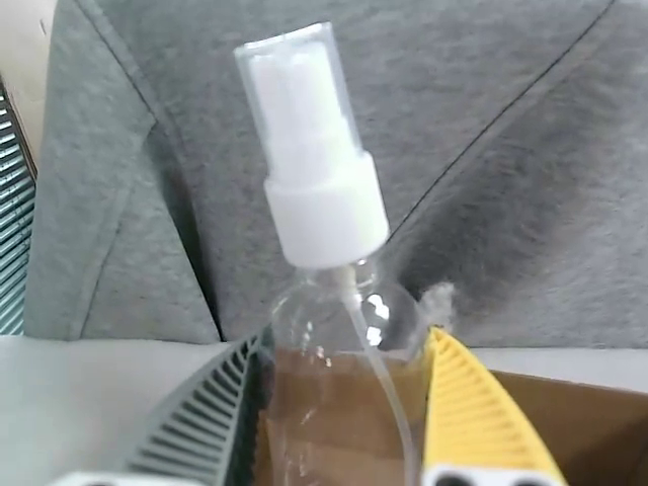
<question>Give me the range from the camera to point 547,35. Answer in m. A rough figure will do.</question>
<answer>0.17 m from the camera.</answer>
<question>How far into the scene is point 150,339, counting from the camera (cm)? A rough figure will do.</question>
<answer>About 25 cm.</answer>
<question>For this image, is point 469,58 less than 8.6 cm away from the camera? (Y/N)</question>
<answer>N</answer>
